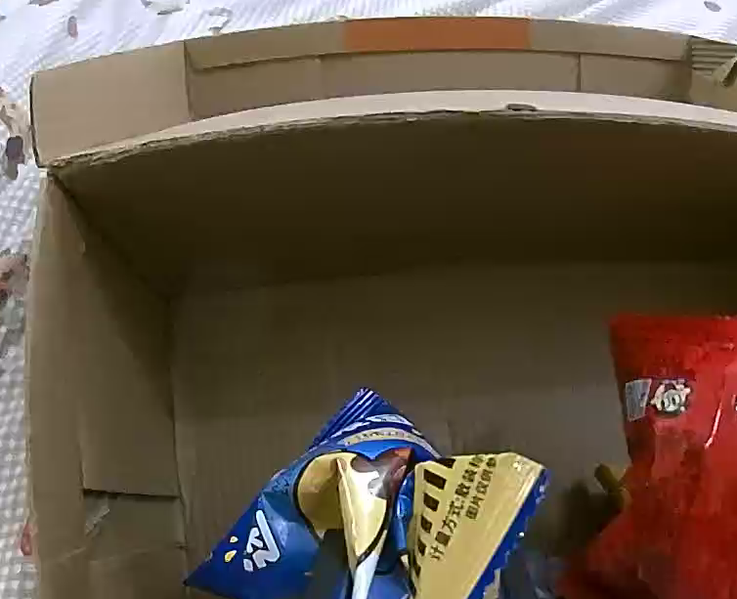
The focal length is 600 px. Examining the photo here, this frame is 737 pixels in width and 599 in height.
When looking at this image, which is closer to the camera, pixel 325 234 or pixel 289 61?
pixel 325 234

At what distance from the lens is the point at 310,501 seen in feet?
0.40

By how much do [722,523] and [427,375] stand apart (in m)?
0.12

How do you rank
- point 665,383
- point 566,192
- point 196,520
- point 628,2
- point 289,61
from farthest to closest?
point 628,2 > point 289,61 > point 196,520 > point 566,192 > point 665,383

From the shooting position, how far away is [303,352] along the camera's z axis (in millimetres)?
225

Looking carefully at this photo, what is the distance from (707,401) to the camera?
0.436 feet

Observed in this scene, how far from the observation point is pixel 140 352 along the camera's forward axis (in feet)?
0.63

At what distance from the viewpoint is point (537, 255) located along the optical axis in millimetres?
226

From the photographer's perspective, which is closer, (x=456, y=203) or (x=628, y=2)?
(x=456, y=203)

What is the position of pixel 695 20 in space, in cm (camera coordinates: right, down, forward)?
(30.5, -28.8, 48.1)

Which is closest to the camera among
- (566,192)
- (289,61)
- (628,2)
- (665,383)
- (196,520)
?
(665,383)

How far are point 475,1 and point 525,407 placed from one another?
408mm

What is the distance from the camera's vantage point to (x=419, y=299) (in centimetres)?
23.1

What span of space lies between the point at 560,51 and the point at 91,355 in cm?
27.7

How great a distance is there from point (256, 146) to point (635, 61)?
0.26 meters

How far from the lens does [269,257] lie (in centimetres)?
20.9

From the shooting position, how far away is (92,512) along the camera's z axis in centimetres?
13.8

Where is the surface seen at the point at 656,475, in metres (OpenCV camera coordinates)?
(0.076, 0.045, 0.142)

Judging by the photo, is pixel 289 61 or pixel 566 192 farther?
pixel 289 61

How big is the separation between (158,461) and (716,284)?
0.779 ft

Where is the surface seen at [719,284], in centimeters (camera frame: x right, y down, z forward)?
(15.3, -1.2, 23.4)

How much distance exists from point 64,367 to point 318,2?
0.48 m

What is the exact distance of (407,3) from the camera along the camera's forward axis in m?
0.51
